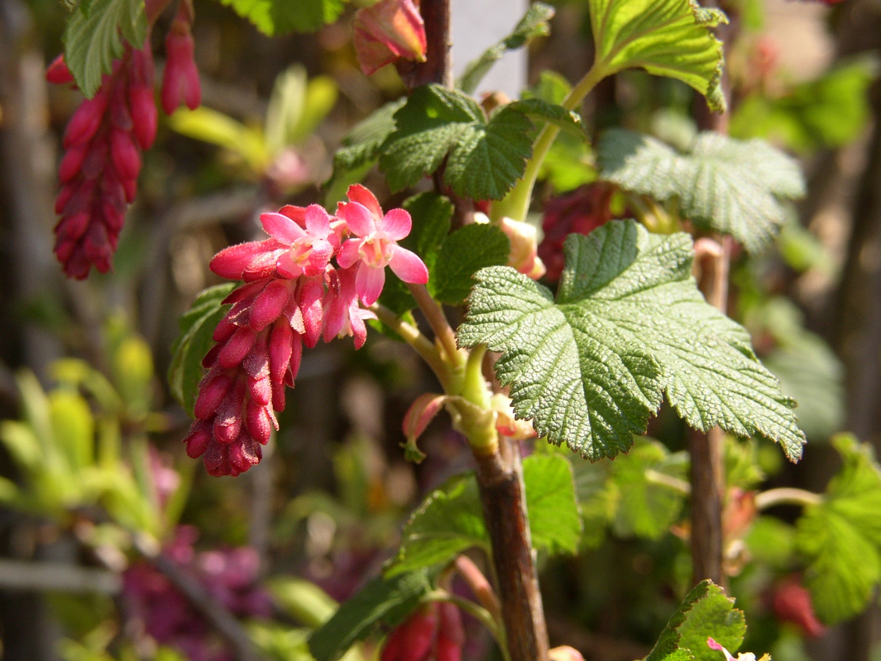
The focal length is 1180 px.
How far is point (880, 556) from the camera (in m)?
0.161
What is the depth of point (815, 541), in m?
0.168
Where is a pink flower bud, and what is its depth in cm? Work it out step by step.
Position in the image: (180, 70)
Opposite edges: (176, 108), (179, 17)
Apparent size = sqrt((179 - 176)^2 + (108 - 17)^2) = 91 px
Physical size: about 1.0 cm
Distance = focal length * physical size / apparent size = 1180 * 1.0 / 91 = 13.0 cm
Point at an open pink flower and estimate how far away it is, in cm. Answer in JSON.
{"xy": [376, 244], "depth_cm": 10.6}
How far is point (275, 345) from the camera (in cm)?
10.3
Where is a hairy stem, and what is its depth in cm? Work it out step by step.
Position in the image: (540, 151)
Opposite edges: (496, 220), (596, 64)
Apparent size = sqrt((596 - 496)^2 + (220 - 64)^2) = 185 px
Physical size: about 2.0 cm
Distance = focal length * physical size / apparent size = 1180 * 2.0 / 185 = 12.8 cm
